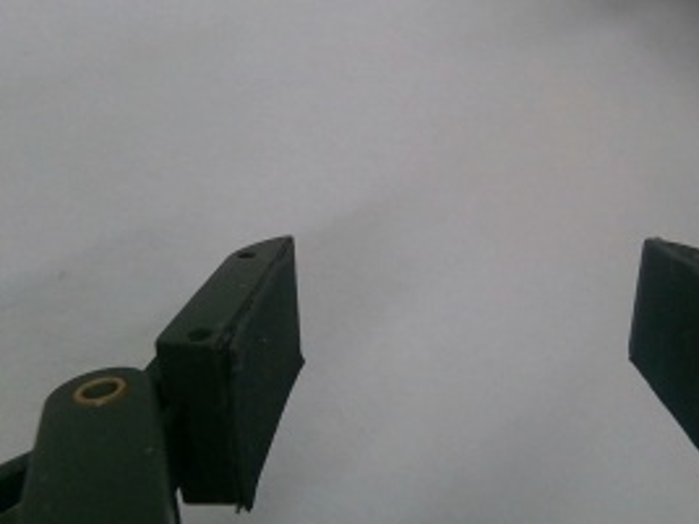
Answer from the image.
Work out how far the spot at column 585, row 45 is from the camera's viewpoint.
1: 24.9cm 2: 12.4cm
1
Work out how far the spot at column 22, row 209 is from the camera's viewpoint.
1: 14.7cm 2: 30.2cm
1
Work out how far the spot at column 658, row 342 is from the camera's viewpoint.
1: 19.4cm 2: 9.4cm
2
